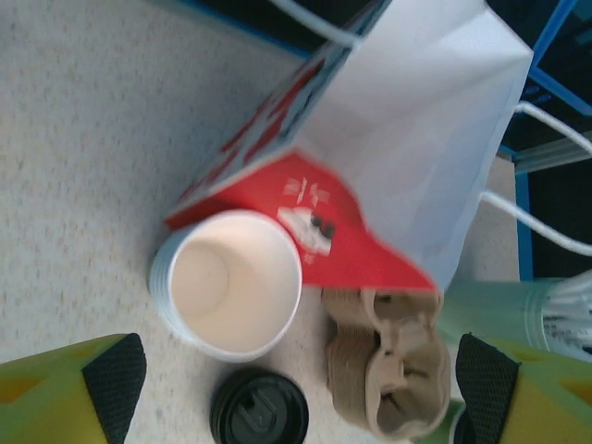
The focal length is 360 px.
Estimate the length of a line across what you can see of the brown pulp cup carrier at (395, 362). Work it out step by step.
True span ≈ 12.8 cm
Endpoints: (329, 367), (449, 358)
Apparent span = sqrt((449 - 329)^2 + (367 - 358)^2) = 120 px
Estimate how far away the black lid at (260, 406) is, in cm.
35.2
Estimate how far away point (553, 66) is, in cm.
50.2
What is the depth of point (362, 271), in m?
0.213
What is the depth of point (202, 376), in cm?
36.7
